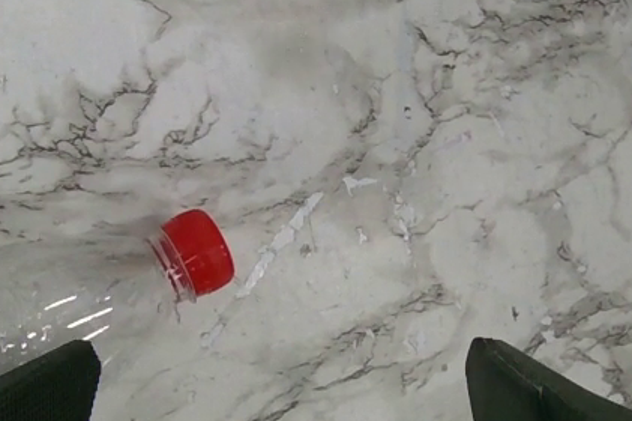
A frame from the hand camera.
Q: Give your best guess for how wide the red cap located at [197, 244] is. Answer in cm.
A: 2.0 cm
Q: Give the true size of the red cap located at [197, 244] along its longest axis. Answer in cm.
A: 3.1 cm
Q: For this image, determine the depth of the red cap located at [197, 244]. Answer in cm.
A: 23.9 cm
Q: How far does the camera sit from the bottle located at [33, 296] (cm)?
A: 24.0 cm
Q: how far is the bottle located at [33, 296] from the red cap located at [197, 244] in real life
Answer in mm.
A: 64 mm
